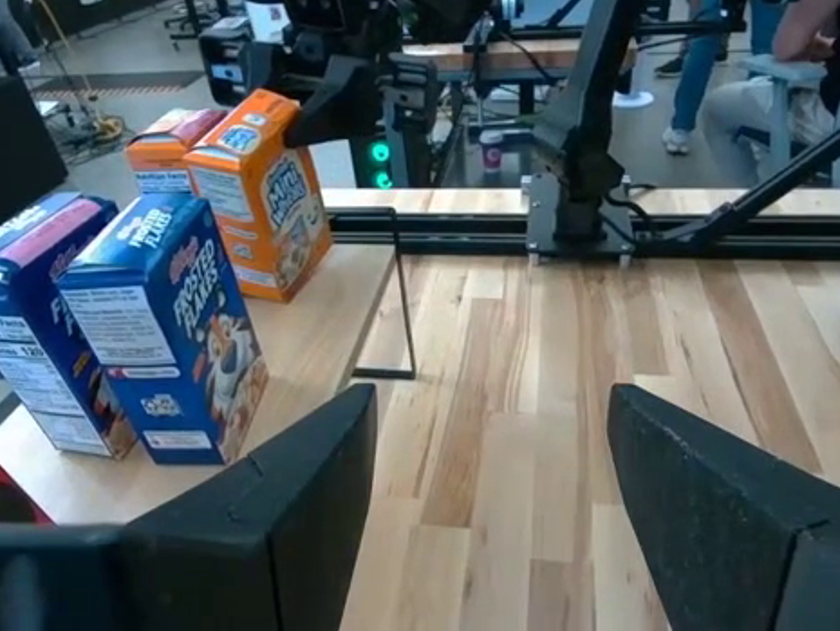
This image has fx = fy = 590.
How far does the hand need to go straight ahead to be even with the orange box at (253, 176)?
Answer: About 0.272 m, forward only.
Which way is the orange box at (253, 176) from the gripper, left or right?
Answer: Looks like left.
